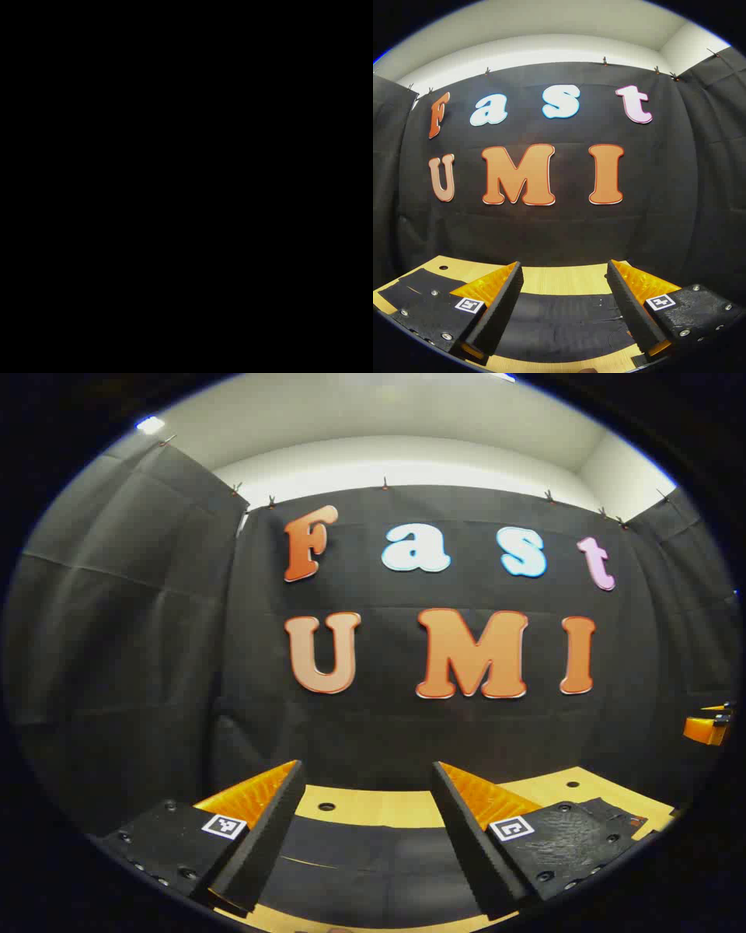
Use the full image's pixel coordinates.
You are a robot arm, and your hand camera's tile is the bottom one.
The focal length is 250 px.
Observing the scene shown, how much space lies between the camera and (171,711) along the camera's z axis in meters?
0.64

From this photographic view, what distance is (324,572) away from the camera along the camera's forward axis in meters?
0.91

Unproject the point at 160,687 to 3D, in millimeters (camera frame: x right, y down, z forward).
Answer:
(-727, 128, 610)

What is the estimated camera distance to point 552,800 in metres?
0.46

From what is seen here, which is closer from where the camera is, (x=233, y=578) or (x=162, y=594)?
(x=162, y=594)

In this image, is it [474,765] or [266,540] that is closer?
[474,765]

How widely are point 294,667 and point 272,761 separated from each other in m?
0.48

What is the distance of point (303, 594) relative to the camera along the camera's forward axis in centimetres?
92.6

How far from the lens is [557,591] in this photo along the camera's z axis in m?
0.70

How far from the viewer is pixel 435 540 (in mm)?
811

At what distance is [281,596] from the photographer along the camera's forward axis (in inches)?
37.39

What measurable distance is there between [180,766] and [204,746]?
151 millimetres

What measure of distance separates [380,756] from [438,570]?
788 millimetres

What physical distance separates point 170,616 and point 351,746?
87.6 centimetres

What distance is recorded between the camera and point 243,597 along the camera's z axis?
0.95 m

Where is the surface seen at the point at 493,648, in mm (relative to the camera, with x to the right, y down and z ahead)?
(401, -21, 757)
